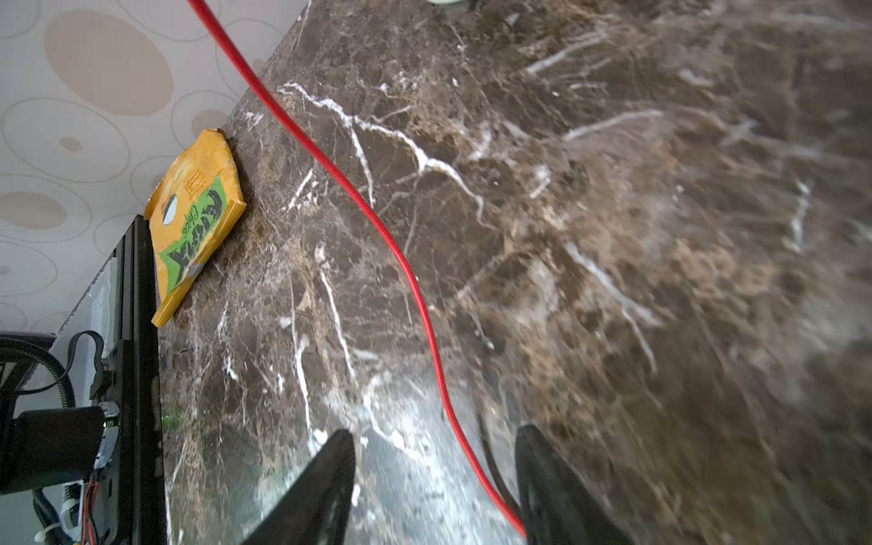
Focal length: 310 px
In the gripper's forward direction, the gap from the tips to the yellow chips bag seen at (195,207) measures 27.3 cm.
Aligning the TCP with the yellow chips bag seen at (195,207) requires a shift to the left.
